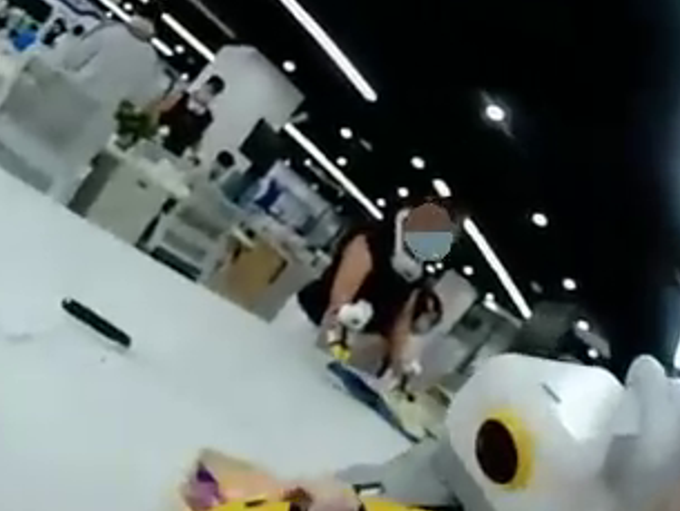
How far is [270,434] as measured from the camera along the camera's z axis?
2.380 ft

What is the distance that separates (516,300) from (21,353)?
554.0cm

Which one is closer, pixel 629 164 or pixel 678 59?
pixel 678 59

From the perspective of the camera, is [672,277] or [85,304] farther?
[672,277]

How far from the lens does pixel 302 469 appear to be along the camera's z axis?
680mm

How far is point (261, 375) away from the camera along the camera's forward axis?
3.148 ft

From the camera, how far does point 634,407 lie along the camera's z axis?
0.13 m

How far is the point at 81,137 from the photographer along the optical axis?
1.65 metres

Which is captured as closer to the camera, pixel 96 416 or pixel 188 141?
pixel 96 416

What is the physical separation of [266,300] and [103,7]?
433.0 cm

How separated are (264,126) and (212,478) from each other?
12.507 feet

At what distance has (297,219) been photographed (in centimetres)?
541.7

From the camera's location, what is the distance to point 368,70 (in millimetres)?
4336

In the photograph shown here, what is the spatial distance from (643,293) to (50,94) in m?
5.06

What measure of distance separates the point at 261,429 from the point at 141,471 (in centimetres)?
32.9

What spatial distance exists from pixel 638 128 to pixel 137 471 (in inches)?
132.42

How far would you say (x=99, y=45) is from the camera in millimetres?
1828

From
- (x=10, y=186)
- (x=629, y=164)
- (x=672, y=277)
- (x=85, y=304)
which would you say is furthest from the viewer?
(x=672, y=277)

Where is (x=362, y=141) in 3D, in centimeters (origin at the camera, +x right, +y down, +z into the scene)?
(27.0, -135.3, 551.9)

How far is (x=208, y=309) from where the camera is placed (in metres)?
1.13

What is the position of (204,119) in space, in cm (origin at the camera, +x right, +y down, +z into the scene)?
(-126.4, -129.1, 419.7)

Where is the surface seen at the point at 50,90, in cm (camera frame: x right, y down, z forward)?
(-110.4, -65.6, 149.7)

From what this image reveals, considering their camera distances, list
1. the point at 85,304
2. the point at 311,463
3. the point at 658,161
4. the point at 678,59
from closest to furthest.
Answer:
the point at 85,304
the point at 311,463
the point at 678,59
the point at 658,161
